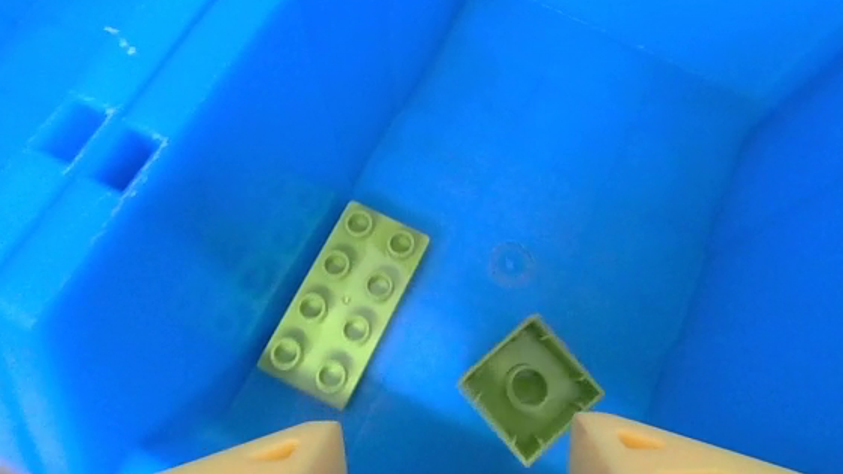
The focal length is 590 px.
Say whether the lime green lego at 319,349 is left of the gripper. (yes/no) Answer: yes
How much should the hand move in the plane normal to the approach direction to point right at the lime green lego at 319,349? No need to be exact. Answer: 4cm left and 5cm down
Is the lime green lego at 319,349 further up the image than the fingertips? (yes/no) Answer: yes
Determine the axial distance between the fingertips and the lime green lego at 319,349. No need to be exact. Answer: 9cm
